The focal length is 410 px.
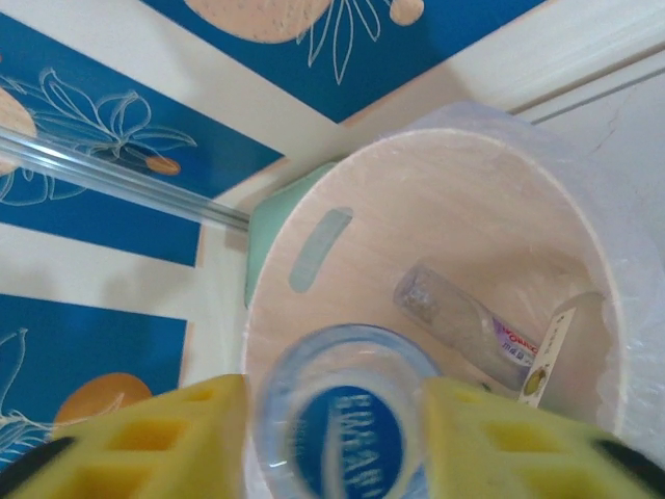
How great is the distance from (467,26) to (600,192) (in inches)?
13.32

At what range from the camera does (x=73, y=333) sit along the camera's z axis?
662 millimetres

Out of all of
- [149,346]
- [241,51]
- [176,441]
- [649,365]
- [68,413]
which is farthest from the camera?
[149,346]

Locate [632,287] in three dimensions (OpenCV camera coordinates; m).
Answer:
(0.112, 0.014, 0.150)

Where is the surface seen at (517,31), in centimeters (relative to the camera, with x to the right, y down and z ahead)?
(20.0, -23.2, 43.1)

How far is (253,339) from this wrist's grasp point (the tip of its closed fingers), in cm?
24.8

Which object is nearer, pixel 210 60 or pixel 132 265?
pixel 210 60

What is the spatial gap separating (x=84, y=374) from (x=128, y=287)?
0.16 meters

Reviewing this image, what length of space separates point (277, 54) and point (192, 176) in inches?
14.17

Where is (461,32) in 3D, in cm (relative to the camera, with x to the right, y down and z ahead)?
(14.1, -23.3, 43.6)

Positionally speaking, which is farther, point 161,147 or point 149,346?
point 149,346

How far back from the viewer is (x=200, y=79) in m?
0.52

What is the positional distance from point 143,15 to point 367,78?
0.26 m

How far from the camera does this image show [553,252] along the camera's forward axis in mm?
331

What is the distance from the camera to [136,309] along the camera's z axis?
0.74 m

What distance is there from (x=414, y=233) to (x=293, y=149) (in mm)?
354

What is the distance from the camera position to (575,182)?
0.566 feet

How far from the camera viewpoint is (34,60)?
500 millimetres

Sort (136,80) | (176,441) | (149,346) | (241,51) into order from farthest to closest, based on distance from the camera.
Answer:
(149,346)
(136,80)
(241,51)
(176,441)

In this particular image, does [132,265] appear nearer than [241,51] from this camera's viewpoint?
No

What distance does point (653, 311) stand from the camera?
145mm

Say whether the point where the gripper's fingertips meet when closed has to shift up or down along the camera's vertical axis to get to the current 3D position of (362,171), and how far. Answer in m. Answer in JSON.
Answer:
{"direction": "up", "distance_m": 0.091}

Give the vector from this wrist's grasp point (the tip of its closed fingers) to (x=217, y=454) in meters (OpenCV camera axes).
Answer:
(-0.022, 0.004, -0.019)

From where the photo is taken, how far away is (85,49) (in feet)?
1.58

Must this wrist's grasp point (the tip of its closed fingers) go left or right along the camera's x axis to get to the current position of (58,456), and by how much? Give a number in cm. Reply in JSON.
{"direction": "left", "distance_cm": 4.1}

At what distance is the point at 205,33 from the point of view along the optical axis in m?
0.45

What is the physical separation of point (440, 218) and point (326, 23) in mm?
251
